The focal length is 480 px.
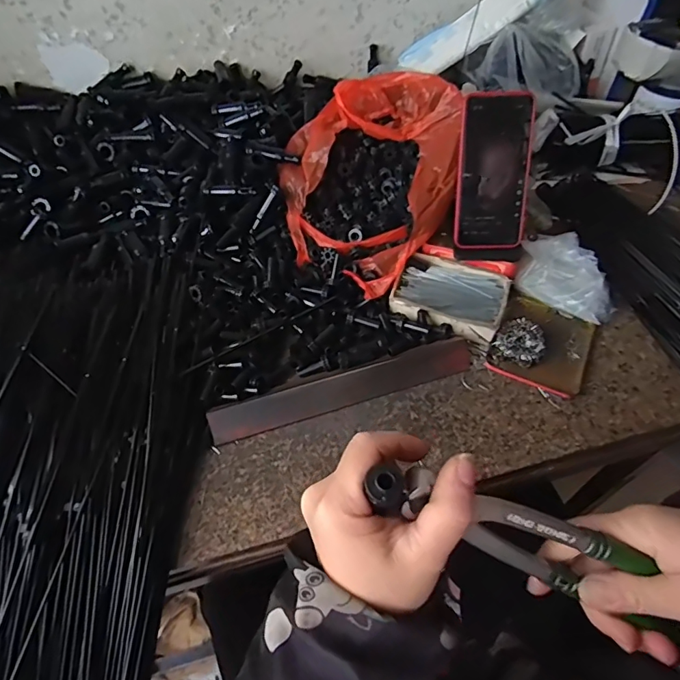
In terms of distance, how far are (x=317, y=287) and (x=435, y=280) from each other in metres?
0.145

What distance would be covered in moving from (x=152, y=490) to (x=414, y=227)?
0.401 m

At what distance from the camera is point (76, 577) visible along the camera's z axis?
0.391 m

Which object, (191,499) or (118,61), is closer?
(191,499)

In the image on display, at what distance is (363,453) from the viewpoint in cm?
23.8

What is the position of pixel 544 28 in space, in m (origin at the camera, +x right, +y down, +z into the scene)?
(0.319, -0.485, 0.745)

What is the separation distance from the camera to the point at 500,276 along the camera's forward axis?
1.904ft

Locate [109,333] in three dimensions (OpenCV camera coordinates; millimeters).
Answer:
(-239, -7, 495)

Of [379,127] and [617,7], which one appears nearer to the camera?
[379,127]

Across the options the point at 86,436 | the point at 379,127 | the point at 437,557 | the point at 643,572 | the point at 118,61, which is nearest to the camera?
the point at 437,557

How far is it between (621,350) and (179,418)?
49.6 cm

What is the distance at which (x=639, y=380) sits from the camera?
0.529 metres

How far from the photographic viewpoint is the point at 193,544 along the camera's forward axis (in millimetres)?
436

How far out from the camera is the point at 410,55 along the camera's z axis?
31.12 inches

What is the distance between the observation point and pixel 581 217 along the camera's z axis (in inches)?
25.87

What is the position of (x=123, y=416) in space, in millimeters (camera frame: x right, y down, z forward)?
(-207, 74, 459)

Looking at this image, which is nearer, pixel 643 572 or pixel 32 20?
pixel 643 572

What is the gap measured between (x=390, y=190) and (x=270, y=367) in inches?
10.92

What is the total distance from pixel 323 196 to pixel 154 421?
0.339 m

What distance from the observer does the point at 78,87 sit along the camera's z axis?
0.704 meters

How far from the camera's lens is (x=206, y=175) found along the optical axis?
631 millimetres

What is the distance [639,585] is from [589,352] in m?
0.356

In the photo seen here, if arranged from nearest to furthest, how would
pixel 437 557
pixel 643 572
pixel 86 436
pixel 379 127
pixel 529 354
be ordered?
pixel 437 557
pixel 643 572
pixel 86 436
pixel 529 354
pixel 379 127
